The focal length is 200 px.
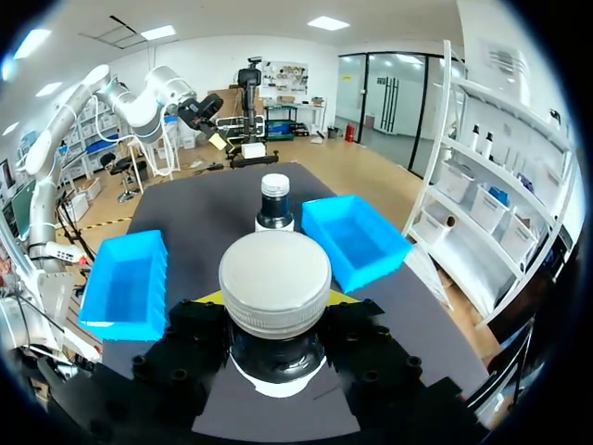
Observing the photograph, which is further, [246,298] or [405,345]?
[405,345]

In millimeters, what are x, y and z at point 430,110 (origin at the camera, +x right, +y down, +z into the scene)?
(2357, -1728, 2180)

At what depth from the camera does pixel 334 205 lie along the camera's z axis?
496mm

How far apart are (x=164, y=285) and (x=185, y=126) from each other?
4.01 m

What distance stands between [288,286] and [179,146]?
4.26 meters

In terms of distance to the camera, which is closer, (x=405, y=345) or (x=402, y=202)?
(x=405, y=345)

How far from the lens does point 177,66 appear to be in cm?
259.2

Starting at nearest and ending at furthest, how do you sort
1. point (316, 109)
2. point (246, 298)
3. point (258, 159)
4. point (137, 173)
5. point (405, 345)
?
point (246, 298), point (405, 345), point (137, 173), point (258, 159), point (316, 109)

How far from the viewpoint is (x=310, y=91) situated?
3.94m

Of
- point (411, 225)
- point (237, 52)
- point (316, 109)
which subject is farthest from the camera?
point (316, 109)

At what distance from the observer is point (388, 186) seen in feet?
8.00

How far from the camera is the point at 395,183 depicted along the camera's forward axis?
2.56m

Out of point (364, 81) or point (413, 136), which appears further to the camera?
point (364, 81)

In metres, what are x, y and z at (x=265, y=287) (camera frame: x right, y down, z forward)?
(-0.007, 0.026, 0.068)

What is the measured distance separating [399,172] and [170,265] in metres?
3.46

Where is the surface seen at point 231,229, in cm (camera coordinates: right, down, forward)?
(-13.8, 3.2, 48.8)

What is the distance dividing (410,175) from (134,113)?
363.4 centimetres

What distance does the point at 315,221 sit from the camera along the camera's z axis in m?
0.42

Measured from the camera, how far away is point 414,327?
26.8cm

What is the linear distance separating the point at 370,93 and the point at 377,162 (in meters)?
1.65

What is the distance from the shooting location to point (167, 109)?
16.12 inches

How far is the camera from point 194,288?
0.33 metres

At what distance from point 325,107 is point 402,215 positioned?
3.62 m
